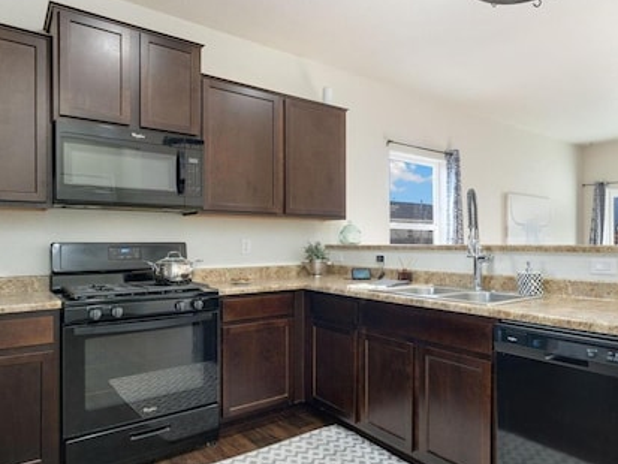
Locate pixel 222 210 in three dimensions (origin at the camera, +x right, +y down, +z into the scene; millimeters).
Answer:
(-548, -134, 3061)

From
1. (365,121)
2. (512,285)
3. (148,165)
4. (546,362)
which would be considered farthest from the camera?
(365,121)

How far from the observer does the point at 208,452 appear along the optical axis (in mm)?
2593

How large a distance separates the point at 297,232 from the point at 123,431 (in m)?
1.95

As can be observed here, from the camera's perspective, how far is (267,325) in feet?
9.67

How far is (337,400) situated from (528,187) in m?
4.75

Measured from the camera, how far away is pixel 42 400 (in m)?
2.23

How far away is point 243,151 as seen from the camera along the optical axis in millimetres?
3161

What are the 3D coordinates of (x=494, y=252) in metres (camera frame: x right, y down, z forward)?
(1.07, 0.12, 2.46)

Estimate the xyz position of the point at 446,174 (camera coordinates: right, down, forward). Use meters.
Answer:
(1.59, -0.66, 5.01)

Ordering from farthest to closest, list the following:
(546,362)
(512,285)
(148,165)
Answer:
(148,165)
(512,285)
(546,362)

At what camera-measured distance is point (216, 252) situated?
3436 mm

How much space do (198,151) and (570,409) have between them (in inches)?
95.8

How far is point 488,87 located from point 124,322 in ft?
13.1

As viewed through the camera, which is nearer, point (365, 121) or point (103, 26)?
point (103, 26)

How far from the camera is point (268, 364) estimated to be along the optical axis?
2.95 metres

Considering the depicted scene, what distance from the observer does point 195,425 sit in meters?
2.60

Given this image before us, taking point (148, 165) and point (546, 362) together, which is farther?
point (148, 165)

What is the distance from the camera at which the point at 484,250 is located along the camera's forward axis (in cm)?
248

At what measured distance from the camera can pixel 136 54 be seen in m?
2.74

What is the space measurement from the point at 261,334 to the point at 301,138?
1.47 metres

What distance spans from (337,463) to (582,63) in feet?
12.6

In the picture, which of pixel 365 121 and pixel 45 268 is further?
pixel 365 121
